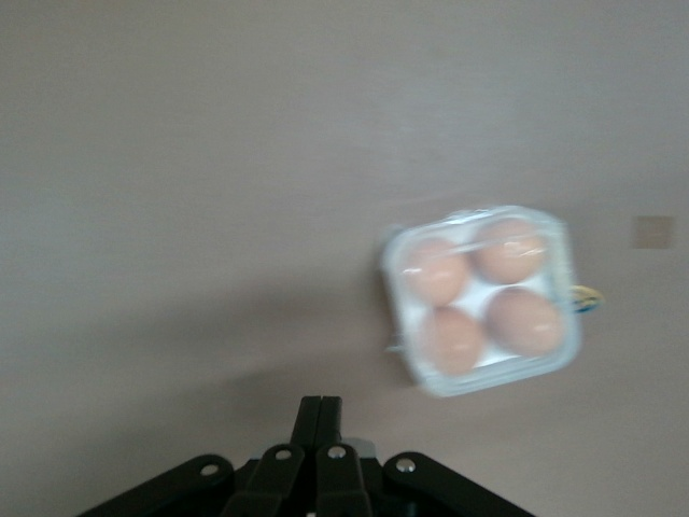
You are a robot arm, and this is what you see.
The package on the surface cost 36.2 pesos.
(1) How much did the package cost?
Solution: The package cost 36.2 pesos.
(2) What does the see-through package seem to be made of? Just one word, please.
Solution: Plastic
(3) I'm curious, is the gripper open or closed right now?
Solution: The gripper looks closed, with its tips together.
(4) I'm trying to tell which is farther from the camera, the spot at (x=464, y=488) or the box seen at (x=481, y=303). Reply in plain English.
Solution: Measured from the camera, the farther of the spot at (x=464, y=488) and the box seen at (x=481, y=303) is the box seen at (x=481, y=303).
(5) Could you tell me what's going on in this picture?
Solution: A clear package holding four brownish eggs, or egg-like objects, sits on a plain greyish surface, looking a little blurry. A black gripper reaches in from the bottom edge, and a small tan square is visible on the right.
